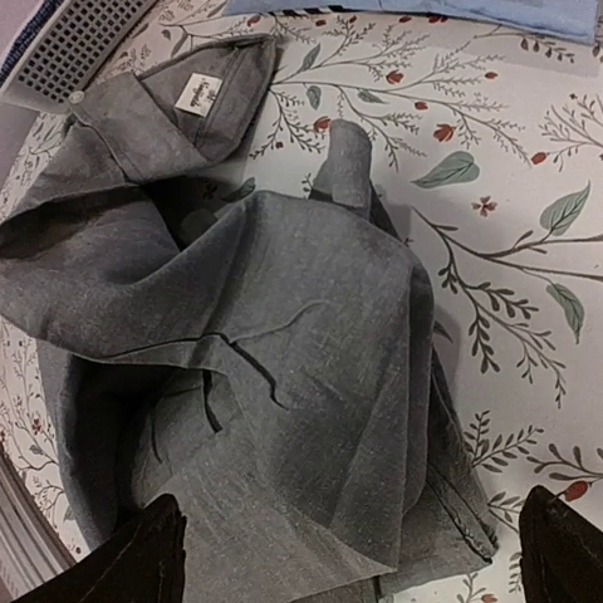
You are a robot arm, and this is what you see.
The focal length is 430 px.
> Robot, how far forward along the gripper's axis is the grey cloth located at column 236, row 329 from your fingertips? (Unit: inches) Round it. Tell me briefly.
3 inches in the pointing direction.
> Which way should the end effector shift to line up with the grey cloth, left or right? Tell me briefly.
Left, that's it.
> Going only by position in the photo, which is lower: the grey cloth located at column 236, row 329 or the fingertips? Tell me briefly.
In the photo, the fingertips appear lower than the grey cloth located at column 236, row 329.
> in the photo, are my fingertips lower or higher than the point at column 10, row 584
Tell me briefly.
In the photo, the fingertips appear higher than the point at column 10, row 584.
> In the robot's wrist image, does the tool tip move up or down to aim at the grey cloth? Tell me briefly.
It's up.
